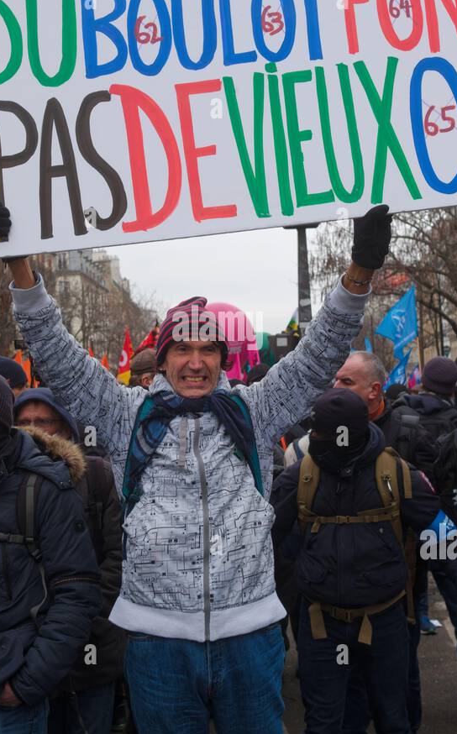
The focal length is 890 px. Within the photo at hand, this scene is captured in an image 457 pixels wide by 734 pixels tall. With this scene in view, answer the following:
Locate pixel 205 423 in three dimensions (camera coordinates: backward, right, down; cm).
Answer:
(-261, -7, 17)

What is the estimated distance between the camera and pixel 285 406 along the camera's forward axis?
2.71 meters

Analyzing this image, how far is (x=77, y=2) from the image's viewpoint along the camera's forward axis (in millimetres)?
2867

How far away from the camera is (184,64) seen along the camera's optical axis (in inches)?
113

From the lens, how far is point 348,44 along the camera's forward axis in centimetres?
288

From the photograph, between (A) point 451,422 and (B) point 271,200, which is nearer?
(B) point 271,200

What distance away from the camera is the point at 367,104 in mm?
2832

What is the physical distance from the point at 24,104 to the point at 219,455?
1246 millimetres

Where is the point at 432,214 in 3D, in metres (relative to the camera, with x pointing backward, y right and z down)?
(-26.78, 6.08, -4.55)

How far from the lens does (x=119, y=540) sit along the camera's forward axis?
346 cm

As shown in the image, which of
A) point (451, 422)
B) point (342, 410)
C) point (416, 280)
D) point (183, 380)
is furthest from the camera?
point (416, 280)

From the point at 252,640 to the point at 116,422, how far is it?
74 cm

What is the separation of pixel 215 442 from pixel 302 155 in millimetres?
946

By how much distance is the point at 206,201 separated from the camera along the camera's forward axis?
277 centimetres

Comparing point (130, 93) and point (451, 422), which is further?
point (451, 422)

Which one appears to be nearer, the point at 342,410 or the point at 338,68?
the point at 338,68

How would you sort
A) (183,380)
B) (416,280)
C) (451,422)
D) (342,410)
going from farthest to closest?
(416,280), (451,422), (342,410), (183,380)

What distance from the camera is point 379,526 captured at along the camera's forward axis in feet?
11.6

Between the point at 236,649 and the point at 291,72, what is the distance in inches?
69.9

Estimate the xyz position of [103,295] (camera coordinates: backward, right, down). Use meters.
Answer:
(-45.61, -6.38, -3.67)

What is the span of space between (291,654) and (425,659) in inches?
38.4

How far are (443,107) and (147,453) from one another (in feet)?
4.64

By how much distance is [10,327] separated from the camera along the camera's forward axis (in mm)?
25659
